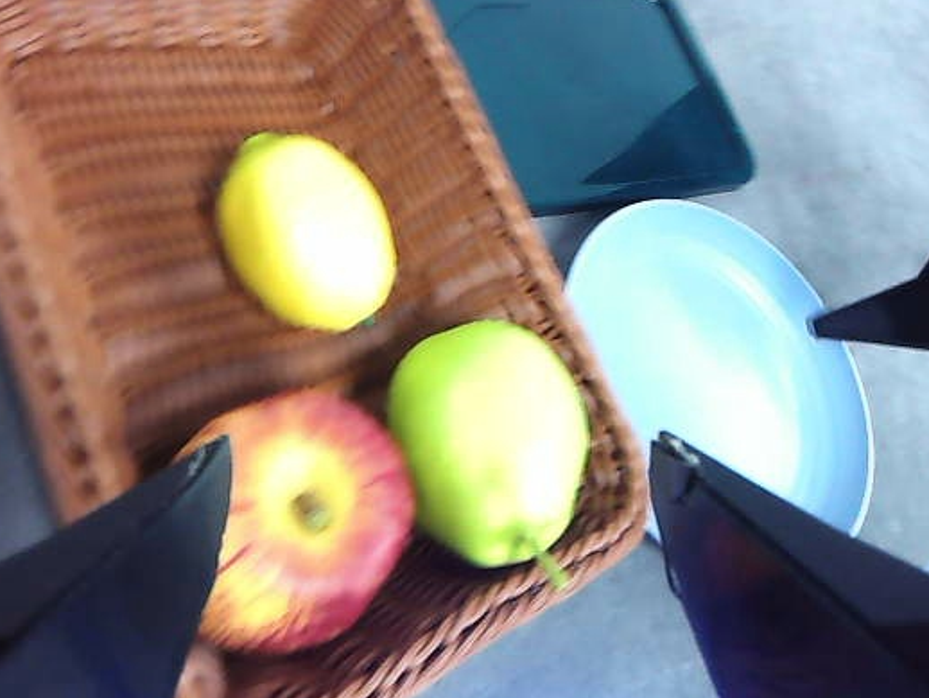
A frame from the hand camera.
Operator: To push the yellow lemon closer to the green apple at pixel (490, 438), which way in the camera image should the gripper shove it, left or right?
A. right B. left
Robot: A. right
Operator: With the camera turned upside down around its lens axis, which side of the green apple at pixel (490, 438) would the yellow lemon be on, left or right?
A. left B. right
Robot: B. right
